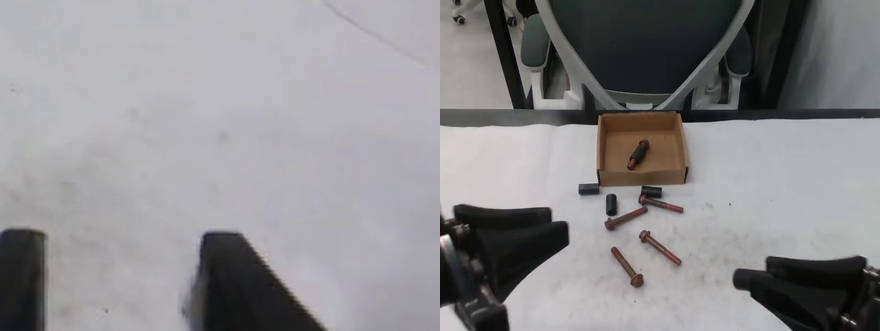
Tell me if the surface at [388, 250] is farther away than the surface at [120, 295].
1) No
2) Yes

2

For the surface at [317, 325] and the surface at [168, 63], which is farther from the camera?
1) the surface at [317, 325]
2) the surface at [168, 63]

2

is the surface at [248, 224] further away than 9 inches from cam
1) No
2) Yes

2

